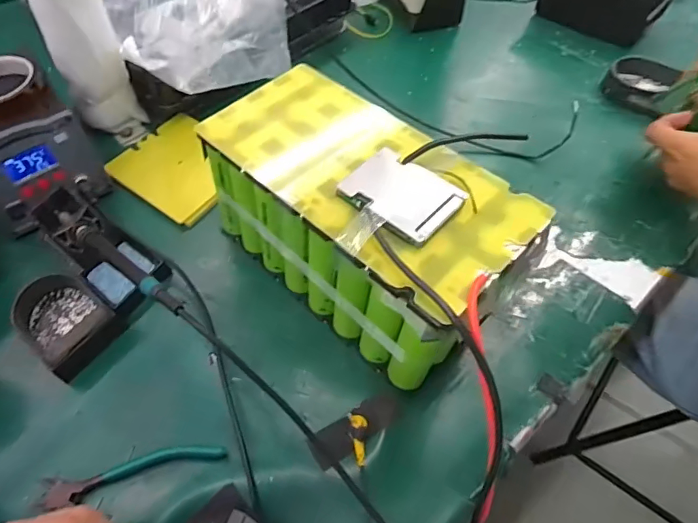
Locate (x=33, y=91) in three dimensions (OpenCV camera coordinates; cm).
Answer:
(-33.5, -18.1, 46.1)

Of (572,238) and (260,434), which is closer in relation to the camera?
(260,434)

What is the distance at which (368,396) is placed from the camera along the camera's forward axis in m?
0.42

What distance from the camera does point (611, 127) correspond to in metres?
0.64

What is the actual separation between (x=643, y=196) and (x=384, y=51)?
0.40m

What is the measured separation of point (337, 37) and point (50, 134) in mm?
449

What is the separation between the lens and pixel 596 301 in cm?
50.0

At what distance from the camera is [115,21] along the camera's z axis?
0.56 metres

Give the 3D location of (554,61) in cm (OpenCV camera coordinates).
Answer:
(29.4, -29.1, 72.7)

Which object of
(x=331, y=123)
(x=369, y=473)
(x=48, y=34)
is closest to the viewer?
(x=369, y=473)

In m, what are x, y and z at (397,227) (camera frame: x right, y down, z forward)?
(0.033, -0.025, 0.344)

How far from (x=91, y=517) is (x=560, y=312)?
17.30 inches

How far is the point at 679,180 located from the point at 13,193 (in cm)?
70.3

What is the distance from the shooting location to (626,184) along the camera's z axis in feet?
1.96

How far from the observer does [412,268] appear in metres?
0.34

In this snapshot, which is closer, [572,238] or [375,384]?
[375,384]

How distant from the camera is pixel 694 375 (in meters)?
0.69

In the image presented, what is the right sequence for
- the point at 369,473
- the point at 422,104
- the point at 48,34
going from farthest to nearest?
the point at 422,104, the point at 48,34, the point at 369,473

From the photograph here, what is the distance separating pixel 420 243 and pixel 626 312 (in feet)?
0.90

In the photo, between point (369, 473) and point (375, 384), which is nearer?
point (369, 473)

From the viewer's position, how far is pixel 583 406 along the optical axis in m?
1.10

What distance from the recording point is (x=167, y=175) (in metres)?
0.63

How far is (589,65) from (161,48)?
58.7 cm
